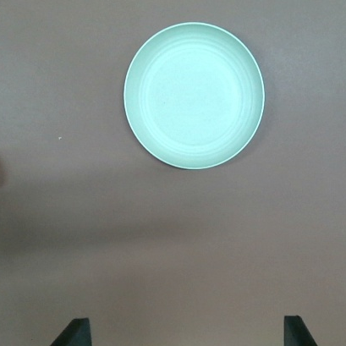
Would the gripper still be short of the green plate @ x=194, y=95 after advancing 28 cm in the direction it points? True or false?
True.

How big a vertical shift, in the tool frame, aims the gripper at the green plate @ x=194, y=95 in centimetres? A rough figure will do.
Up 19 cm.

